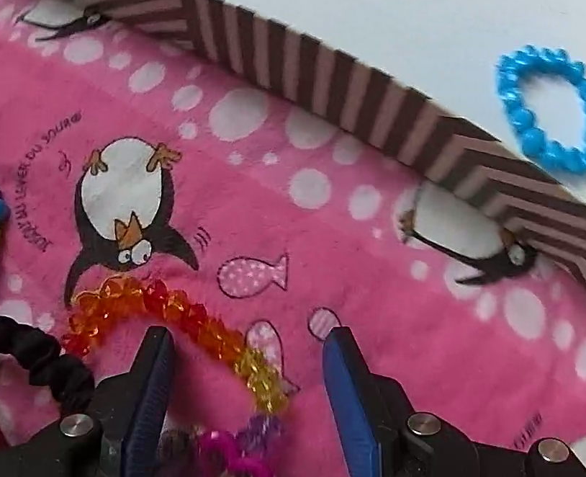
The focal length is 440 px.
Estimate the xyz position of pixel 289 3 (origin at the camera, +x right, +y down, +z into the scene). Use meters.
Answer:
(0.000, -0.098, 0.168)

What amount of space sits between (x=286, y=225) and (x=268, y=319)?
0.029m

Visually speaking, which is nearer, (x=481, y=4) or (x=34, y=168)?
(x=34, y=168)

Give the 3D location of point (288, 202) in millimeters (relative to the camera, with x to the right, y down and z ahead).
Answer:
(-1, -11, 139)

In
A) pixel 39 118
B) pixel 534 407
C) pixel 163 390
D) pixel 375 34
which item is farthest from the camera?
pixel 375 34

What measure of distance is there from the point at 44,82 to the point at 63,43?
0.85 inches

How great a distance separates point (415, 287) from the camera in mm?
133

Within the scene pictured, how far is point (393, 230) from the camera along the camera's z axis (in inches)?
5.45

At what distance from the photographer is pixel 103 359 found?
118 mm

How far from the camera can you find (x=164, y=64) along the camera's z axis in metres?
0.154

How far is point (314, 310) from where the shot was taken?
5.05 inches

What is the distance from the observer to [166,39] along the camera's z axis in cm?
15.3

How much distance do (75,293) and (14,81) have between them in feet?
0.323

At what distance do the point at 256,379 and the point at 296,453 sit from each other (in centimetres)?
2.5

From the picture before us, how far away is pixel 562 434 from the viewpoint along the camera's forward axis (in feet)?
0.393

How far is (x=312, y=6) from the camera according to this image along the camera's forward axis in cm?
16.8

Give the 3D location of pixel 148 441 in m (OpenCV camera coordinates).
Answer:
(-0.027, 0.039, 0.076)

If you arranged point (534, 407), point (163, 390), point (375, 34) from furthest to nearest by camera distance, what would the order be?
point (375, 34) → point (534, 407) → point (163, 390)

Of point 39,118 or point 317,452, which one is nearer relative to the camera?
point 317,452

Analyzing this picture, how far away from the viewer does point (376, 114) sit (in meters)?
0.128

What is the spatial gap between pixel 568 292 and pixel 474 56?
10.1cm

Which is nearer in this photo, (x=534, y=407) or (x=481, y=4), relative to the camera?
(x=534, y=407)
